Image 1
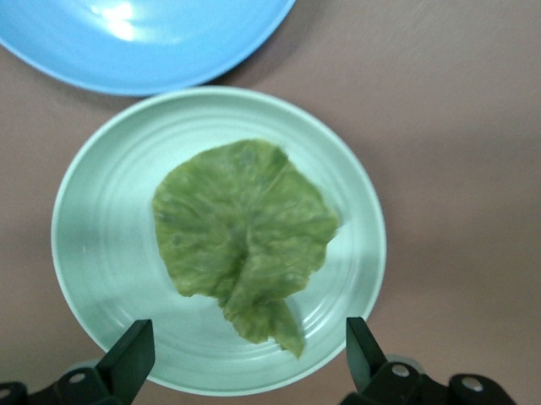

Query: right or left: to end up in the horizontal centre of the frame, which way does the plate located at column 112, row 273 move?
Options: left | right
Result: right
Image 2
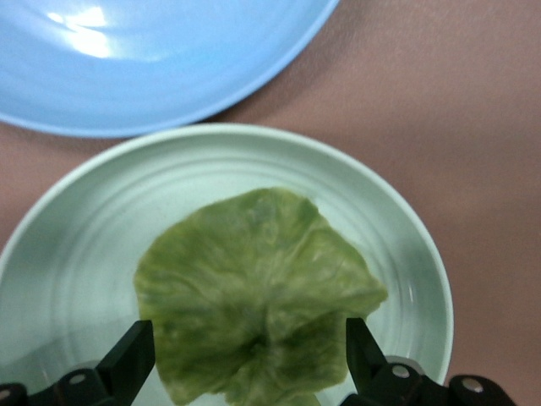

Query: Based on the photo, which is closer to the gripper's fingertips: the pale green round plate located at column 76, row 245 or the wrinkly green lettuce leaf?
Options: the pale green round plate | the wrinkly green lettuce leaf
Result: the wrinkly green lettuce leaf
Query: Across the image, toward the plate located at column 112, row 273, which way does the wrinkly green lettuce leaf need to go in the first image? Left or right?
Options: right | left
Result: left
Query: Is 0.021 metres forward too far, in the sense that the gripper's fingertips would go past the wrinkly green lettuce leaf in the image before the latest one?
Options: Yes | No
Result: No
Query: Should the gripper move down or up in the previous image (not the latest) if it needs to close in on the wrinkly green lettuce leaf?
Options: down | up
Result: up
